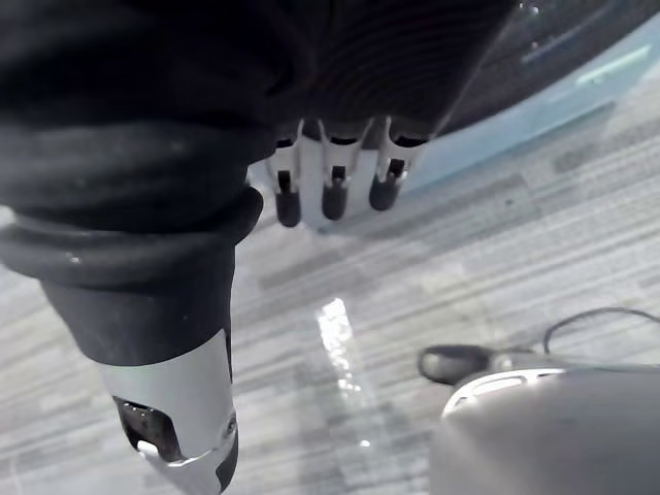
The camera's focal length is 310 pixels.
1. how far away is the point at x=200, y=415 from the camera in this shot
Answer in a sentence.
The point at x=200, y=415 lies at roughly 7.6cm from the camera.
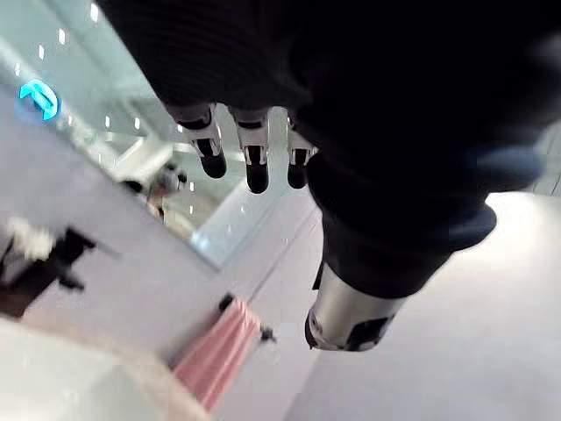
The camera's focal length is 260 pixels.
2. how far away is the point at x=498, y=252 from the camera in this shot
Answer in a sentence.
The point at x=498, y=252 lies at roughly 137.3cm from the camera.
